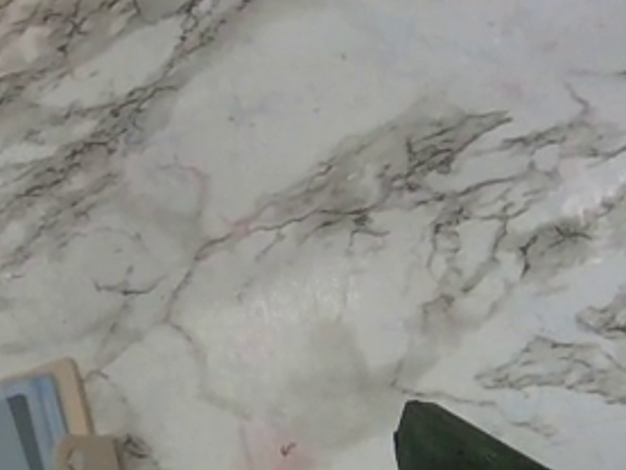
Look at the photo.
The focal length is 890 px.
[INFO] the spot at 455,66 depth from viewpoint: 36.3 centimeters
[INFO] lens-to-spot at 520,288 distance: 34.6 centimeters
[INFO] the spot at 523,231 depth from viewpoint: 34.8 centimeters
